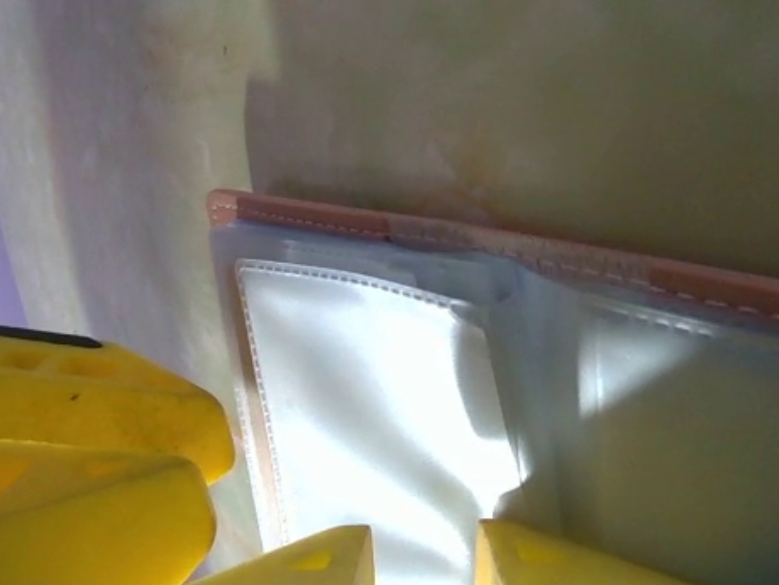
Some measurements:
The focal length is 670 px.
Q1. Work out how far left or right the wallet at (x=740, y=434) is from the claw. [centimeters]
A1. My estimate is 3.0 centimeters to the right.

